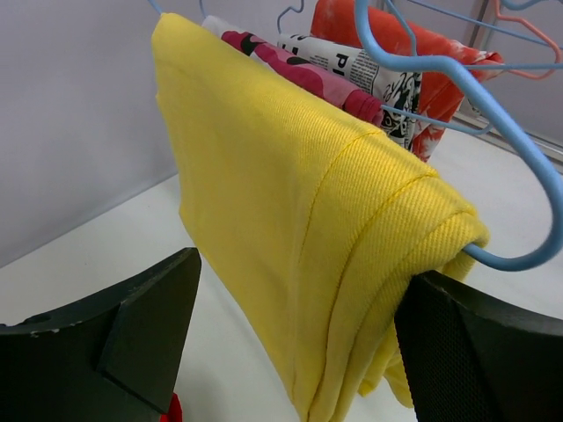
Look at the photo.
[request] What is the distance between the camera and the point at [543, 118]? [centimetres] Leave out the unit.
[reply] 71.4
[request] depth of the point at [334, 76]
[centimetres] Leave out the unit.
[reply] 34.6
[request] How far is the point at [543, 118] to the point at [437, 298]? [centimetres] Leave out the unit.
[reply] 82.6
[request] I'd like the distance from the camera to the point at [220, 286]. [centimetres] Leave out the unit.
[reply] 53.1
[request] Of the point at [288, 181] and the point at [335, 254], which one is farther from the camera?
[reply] point at [288, 181]
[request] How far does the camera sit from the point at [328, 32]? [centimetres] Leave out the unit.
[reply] 48.6
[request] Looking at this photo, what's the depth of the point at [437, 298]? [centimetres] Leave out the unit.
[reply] 9.4
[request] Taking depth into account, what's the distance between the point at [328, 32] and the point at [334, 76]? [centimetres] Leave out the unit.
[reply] 18.2
